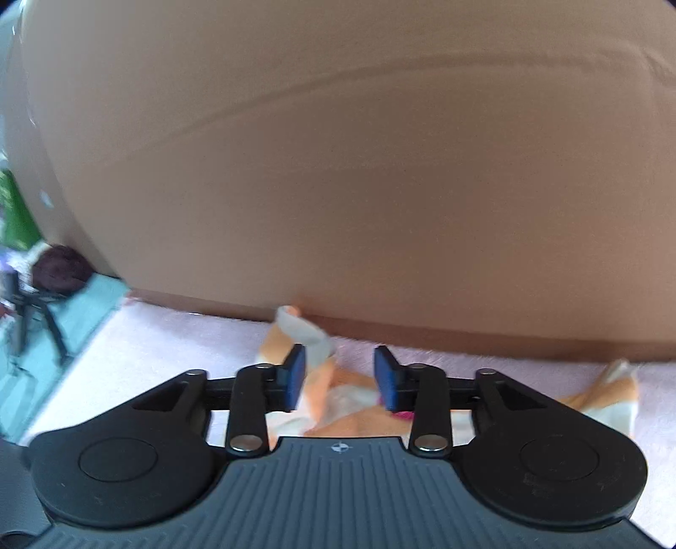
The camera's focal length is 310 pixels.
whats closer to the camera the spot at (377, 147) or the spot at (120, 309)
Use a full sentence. Of the two, the spot at (377, 147) and the spot at (120, 309), the one nearest the camera is the spot at (377, 147).
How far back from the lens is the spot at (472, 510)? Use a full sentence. Along the camera's viewing axis, the spot at (472, 510) is 38 millimetres out.
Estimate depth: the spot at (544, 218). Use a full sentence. Judging by eye, the spot at (544, 218) is 115 millimetres from the camera.
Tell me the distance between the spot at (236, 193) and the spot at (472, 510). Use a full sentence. The actual distance between the spot at (236, 193) and the spot at (472, 510) is close to 172 millimetres.
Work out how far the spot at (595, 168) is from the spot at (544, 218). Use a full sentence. From the spot at (595, 168) to the spot at (544, 218) it is 34 millimetres.
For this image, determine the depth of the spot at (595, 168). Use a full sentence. The distance between the camera and the spot at (595, 168) comes out to 92 millimetres.
